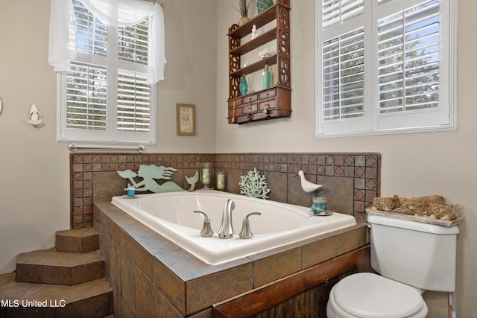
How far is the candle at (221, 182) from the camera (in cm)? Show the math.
Opposite edges: (220, 171), (220, 190)
Real size ≈ 22.7 cm
Size in pixels = 190 − 171 = 19 px
Focal length ≈ 270 px
Depth = focal length × real size / size in pixels = 270 × 22.7 / 19 = 322.6 cm
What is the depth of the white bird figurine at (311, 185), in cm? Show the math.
Opposite edges: (298, 171), (321, 188)
Real size ≈ 22.3 cm
Size in pixels = √((321 − 298)² + (188 − 171)²) = 29 px
Depth = focal length × real size / size in pixels = 270 × 22.3 / 29 = 207.6 cm
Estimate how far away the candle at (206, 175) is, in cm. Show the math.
Opposite edges: (206, 167), (206, 184)
Real size ≈ 20.4 cm
Size in pixels = 184 − 167 = 17 px
Depth = focal length × real size / size in pixels = 270 × 20.4 / 17 = 324.0 cm
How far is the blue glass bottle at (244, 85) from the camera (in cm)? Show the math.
Opposite edges: (243, 75), (244, 95)
Real size ≈ 20.7 cm
Size in pixels = √((244 − 243)² + (95 − 75)²) = 20 px
Depth = focal length × real size / size in pixels = 270 × 20.7 / 20 = 279.4 cm
